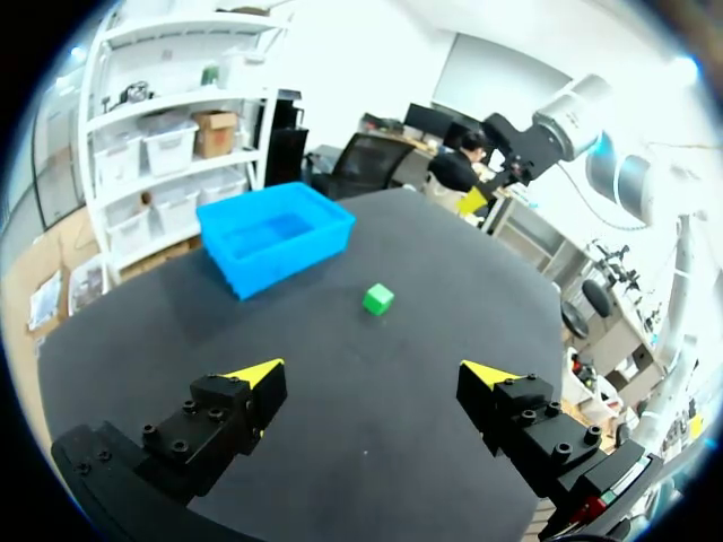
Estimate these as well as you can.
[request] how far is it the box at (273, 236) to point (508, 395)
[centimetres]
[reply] Around 43.1 centimetres, point to point.
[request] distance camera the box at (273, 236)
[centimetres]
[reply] Roughly 41.1 centimetres from the viewpoint.
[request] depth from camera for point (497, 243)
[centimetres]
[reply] 75.0 centimetres, roughly.
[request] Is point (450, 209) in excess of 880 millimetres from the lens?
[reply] Yes.
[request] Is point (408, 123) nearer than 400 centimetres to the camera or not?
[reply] Yes.
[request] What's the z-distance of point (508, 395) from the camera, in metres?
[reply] Point (508, 395) sits about 0.061 metres away.
